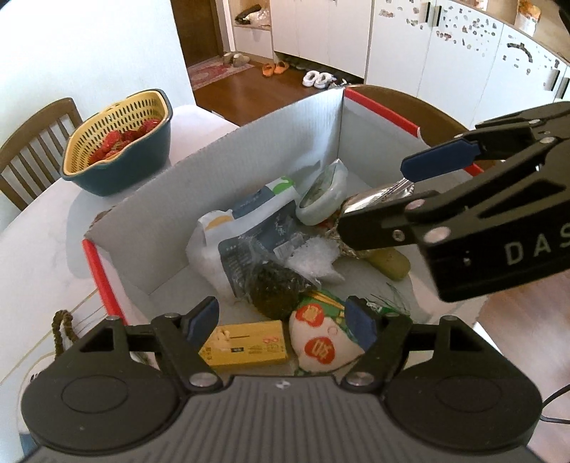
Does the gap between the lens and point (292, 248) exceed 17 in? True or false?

False

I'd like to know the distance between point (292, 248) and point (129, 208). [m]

0.137 m

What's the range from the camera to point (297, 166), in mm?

About 280 mm from the camera.

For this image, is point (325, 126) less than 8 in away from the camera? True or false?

False

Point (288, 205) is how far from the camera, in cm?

It's 24.0 cm away.

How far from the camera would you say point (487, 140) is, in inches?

It's 4.3 in away.

